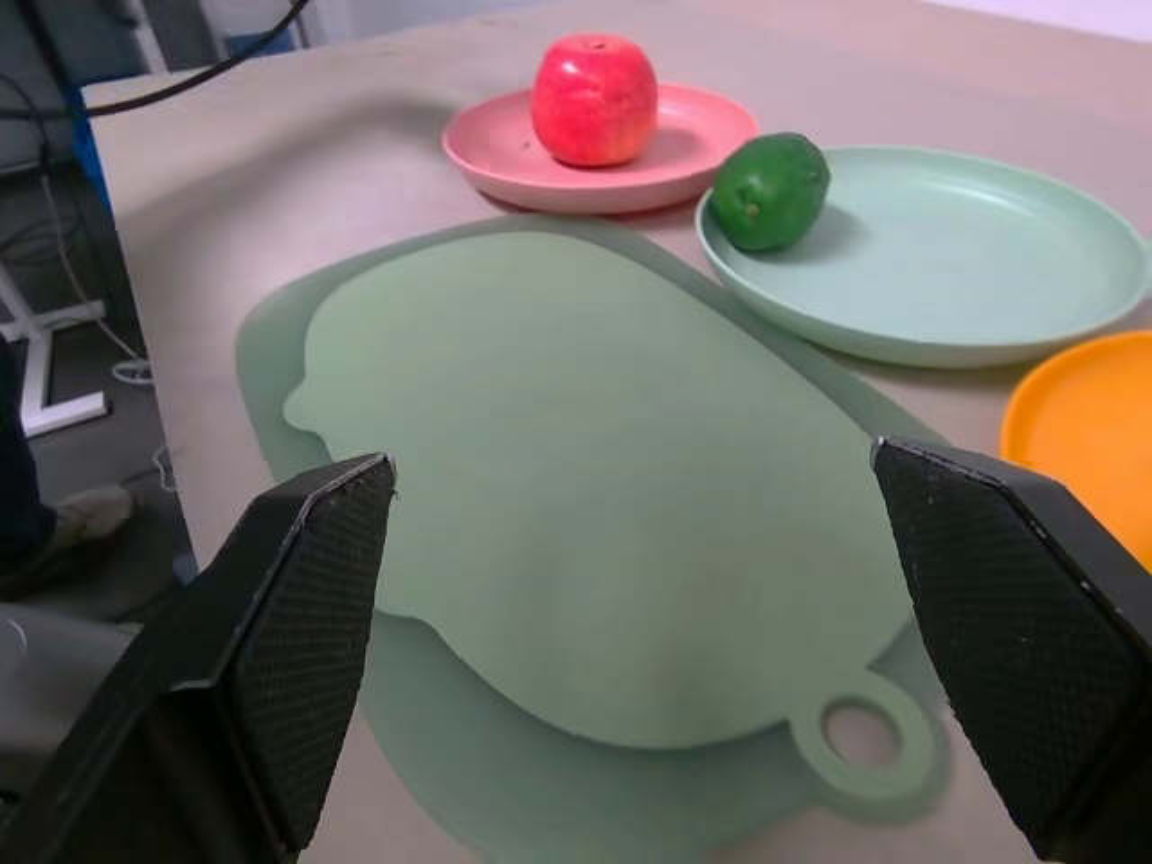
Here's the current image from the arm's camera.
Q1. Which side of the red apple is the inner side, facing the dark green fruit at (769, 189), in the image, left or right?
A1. right

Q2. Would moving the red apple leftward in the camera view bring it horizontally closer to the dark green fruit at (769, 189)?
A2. no

